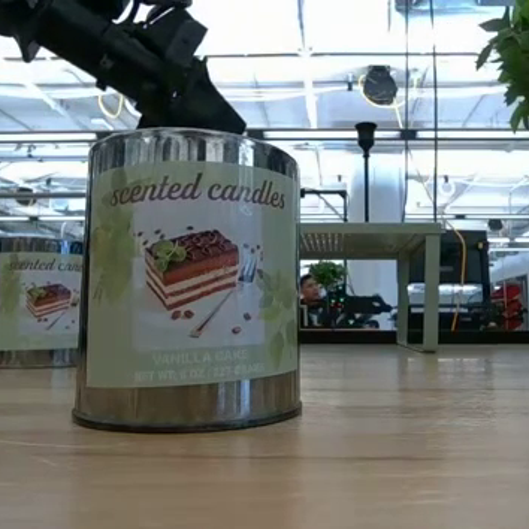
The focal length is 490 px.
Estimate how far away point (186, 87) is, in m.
0.47
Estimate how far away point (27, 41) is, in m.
0.44
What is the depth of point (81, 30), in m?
0.45
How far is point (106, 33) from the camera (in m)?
0.46
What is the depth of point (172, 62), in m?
0.42
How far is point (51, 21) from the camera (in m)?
0.44
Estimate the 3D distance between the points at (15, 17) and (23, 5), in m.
0.01
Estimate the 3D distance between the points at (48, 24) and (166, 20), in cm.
10.7
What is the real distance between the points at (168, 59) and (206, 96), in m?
0.08
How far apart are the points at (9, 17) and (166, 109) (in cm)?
15.5
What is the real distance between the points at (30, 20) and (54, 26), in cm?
2.0
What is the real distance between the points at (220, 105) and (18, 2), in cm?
19.4
